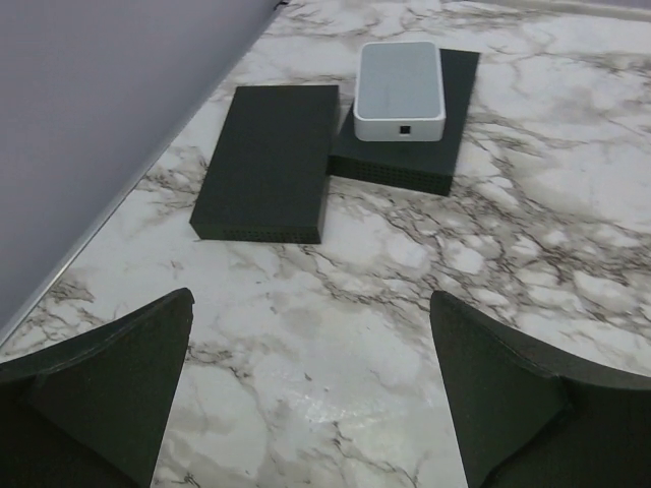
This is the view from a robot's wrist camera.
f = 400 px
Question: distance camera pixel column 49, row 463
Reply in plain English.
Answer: The distance between the lens and pixel column 49, row 463 is 73 mm.

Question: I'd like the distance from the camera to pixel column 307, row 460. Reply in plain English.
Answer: The camera's distance to pixel column 307, row 460 comes out to 233 mm.

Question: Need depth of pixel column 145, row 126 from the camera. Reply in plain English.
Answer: Pixel column 145, row 126 has a depth from the camera of 411 mm.

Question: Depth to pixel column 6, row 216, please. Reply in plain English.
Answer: Pixel column 6, row 216 is at a depth of 312 mm.

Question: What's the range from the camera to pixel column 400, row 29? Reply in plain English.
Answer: From the lens, pixel column 400, row 29 is about 448 mm away.

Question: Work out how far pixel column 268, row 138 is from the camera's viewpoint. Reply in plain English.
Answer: From the lens, pixel column 268, row 138 is about 338 mm away.

